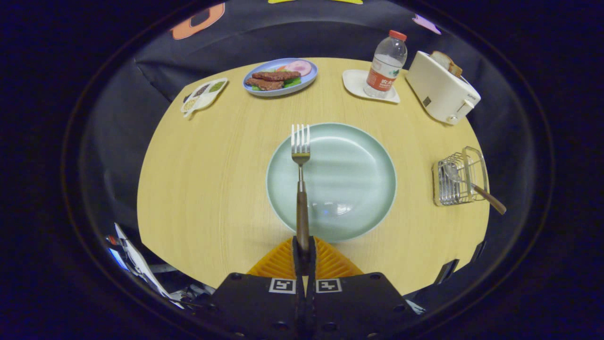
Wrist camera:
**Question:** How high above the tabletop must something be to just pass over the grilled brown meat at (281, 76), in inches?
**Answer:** The top of the grilled brown meat at (281, 76) is 1.8 inches above the tabletop.

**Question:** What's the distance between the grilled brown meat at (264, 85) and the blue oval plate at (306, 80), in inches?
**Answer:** As the crow flies, the grilled brown meat at (264, 85) to the blue oval plate at (306, 80) is 4.4 inches.

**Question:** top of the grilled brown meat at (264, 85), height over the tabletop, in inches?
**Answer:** Measured up from the tabletop, the highest point of the grilled brown meat at (264, 85) is at 1.4 inches.

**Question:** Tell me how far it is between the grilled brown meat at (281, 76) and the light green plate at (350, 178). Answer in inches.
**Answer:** As the crow flies, the grilled brown meat at (281, 76) to the light green plate at (350, 178) is 12.6 inches.

